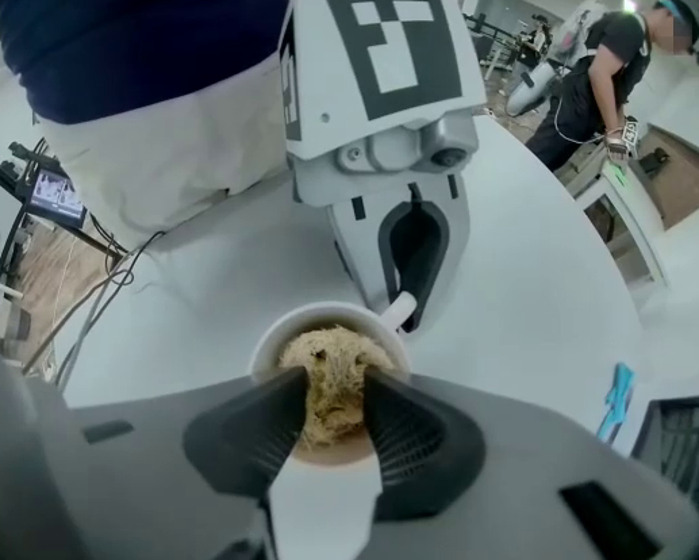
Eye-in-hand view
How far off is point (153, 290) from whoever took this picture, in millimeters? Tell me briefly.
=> The distance between the lens and point (153, 290) is 183 millimeters.
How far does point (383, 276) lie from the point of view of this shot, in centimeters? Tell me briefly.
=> Relative to the camera, point (383, 276) sits at a depth of 13.0 centimeters.
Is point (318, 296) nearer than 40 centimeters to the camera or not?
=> Yes.
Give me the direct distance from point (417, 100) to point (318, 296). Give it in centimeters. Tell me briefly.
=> Measured in 3D, the distance from point (417, 100) to point (318, 296) is 17.1 centimeters.
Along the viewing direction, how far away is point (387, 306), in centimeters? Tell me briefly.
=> Relative to the camera, point (387, 306) sits at a depth of 13.8 centimeters.
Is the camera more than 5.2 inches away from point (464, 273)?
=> Yes.
